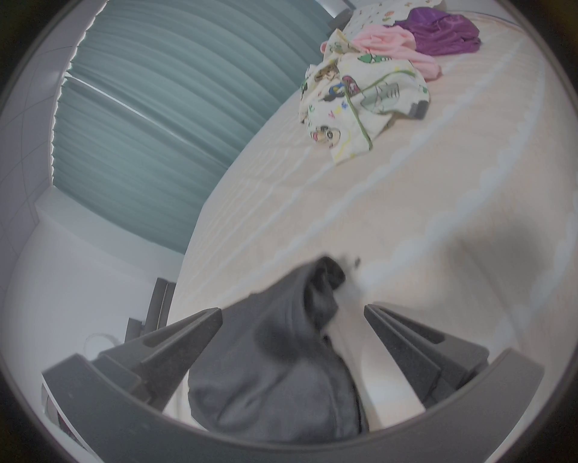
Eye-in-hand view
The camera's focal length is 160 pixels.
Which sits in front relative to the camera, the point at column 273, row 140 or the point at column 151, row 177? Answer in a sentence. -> Comparing the point at column 273, row 140 and the point at column 151, row 177, the smaller distance from the camera belongs to the point at column 273, row 140.
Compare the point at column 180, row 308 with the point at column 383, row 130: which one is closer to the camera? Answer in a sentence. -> Comparing the point at column 180, row 308 and the point at column 383, row 130, the smaller distance from the camera belongs to the point at column 383, row 130.
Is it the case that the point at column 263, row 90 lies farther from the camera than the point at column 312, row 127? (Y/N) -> Y
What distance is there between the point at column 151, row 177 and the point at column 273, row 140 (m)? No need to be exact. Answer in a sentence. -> The distance from the point at column 151, row 177 to the point at column 273, row 140 is 1.65 m.
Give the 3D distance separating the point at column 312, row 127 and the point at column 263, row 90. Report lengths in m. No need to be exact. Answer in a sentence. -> The point at column 263, row 90 lies at a distance from the point at column 312, row 127 of about 1.31 m.
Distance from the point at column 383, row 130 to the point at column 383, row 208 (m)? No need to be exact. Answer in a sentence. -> In the real scene, the point at column 383, row 208 and the point at column 383, row 130 are separated by 0.11 m, point to point.
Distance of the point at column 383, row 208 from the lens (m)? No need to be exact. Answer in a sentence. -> The photo places the point at column 383, row 208 at a depth of 0.12 m.
